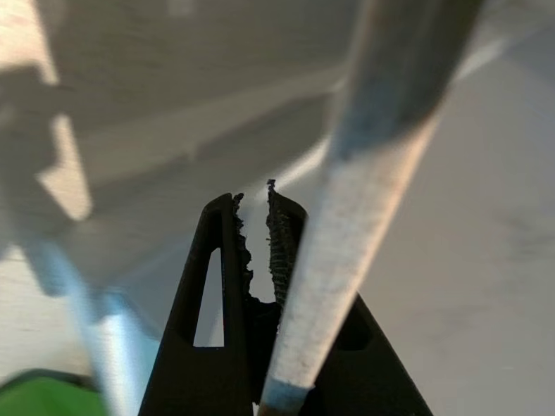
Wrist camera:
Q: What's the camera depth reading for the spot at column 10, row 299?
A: Approx. 23.7 cm.
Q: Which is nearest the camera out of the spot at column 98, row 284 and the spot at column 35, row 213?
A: The spot at column 35, row 213.
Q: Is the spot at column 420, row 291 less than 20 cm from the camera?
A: Nope.
